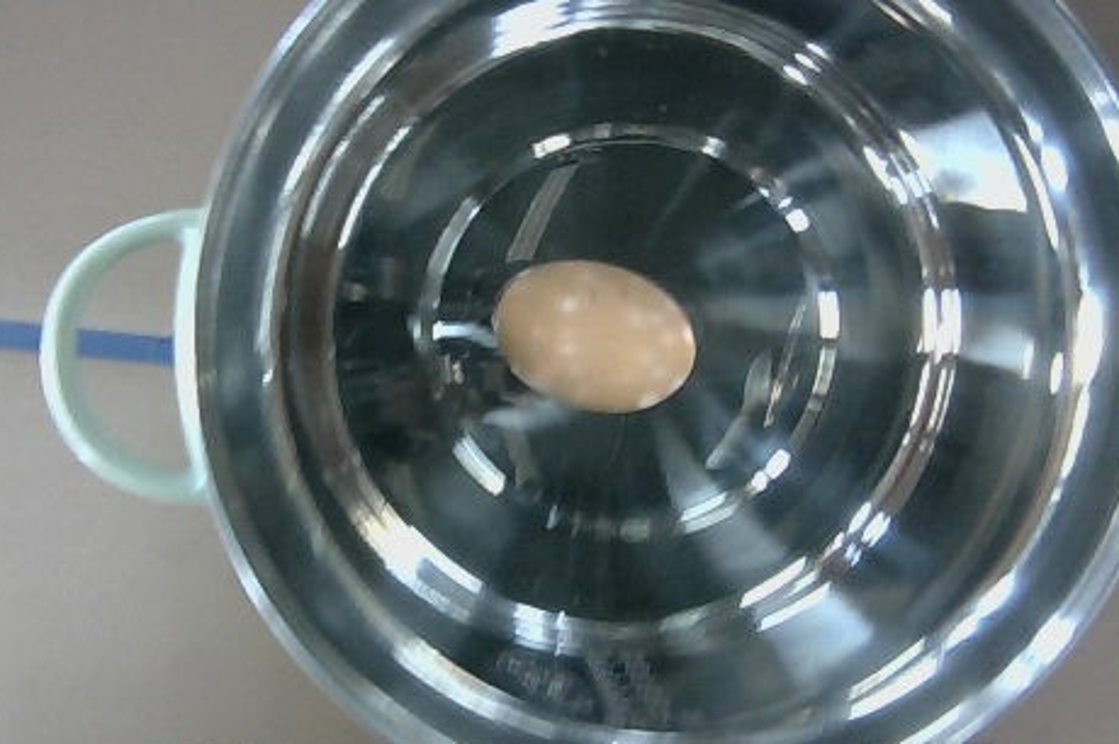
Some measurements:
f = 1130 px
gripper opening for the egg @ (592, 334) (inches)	2.4
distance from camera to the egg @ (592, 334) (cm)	32.3
